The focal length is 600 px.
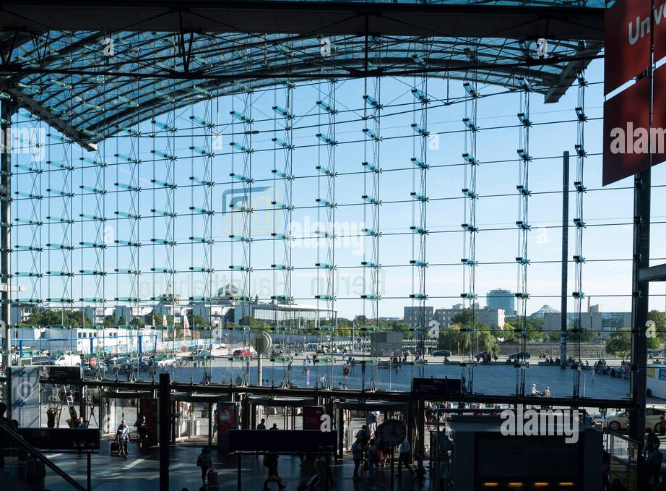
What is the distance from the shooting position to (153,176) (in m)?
21.9

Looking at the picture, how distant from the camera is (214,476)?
41.4 ft

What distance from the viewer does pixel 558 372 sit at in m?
15.6

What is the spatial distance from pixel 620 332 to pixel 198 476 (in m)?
11.2

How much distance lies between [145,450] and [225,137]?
1047 centimetres

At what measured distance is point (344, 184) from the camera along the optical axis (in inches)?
738

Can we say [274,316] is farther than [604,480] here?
Yes

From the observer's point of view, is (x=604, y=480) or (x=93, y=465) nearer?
(x=604, y=480)

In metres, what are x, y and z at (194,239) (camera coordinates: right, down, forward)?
(-4.75, -0.19, 20.65)

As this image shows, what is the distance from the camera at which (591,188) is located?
16.0 metres

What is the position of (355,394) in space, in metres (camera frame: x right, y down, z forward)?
(0.62, 4.08, 16.37)

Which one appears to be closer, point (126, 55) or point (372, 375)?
point (372, 375)

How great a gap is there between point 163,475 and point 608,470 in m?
8.23

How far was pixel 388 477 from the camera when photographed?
14.2 meters

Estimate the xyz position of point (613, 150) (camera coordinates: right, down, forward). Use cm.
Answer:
(364, -123, 793)

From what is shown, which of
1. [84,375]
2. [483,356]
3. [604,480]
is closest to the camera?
[604,480]

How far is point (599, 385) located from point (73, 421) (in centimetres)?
1514

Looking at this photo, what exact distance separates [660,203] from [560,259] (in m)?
2.82

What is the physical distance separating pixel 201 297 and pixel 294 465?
7.17 m

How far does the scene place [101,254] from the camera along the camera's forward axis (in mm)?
22085

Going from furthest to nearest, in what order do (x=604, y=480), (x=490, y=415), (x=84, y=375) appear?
(x=84, y=375)
(x=490, y=415)
(x=604, y=480)

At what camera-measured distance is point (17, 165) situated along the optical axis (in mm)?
23969

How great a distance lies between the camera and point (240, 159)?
2046 cm
